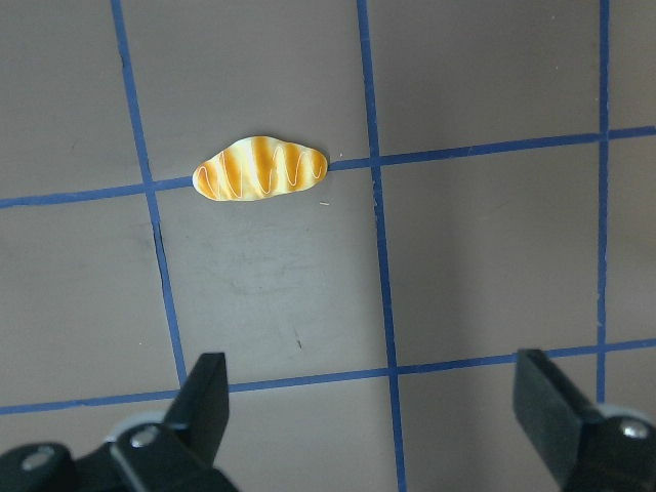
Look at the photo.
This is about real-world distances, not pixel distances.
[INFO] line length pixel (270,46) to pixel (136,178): 7 inches.
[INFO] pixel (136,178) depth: 19 inches.
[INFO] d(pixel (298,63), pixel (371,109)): 3 inches.
